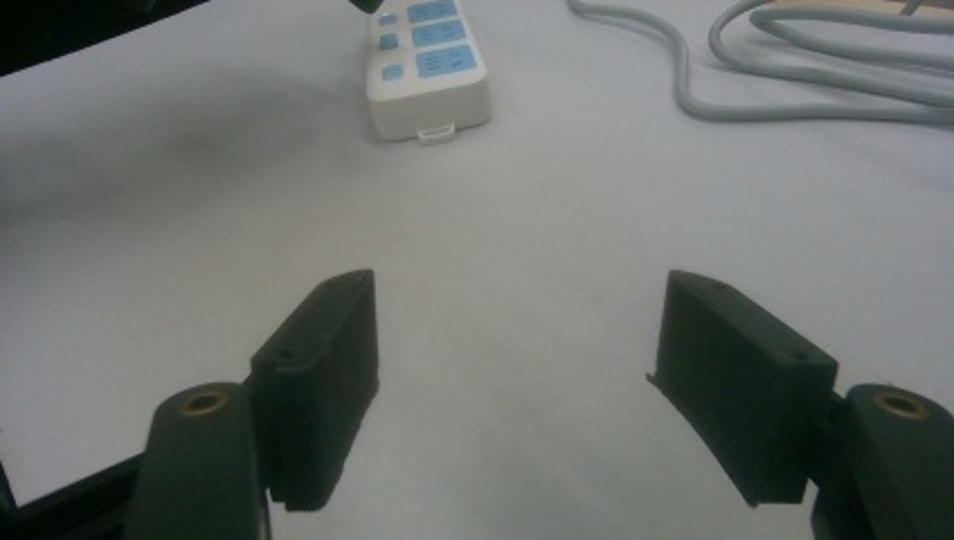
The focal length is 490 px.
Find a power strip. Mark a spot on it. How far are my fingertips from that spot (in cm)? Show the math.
Where the fingertips would meet: at (514, 307), depth ≈ 11.2 cm
Power strip: at (428, 95), depth ≈ 26.9 cm
Ahead = object depth − fingertip depth = 26.9 − 11.2 = 15.7 cm
Right of the fingertips ≈ -3.5 cm
Down from the fingertips ≈ -10.5 cm
Distance = √(ahead² + right² + down²) = √(15.7² + (-3.5)² + (-10.5)²) = 19.2 cm
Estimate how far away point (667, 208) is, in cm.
22.7
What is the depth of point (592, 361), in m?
0.182
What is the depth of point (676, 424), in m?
0.163
